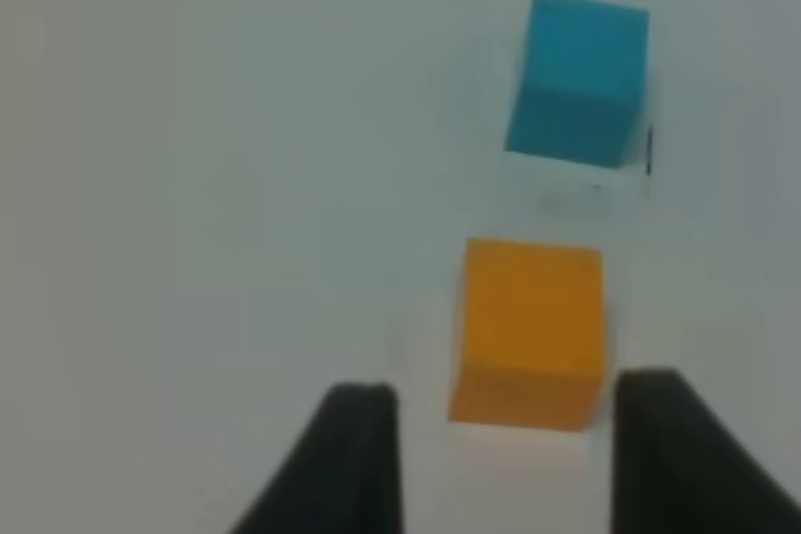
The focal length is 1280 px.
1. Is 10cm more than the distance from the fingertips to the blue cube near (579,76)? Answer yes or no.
No
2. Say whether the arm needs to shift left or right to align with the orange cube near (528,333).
Right
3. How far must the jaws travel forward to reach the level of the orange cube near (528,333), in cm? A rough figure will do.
20cm
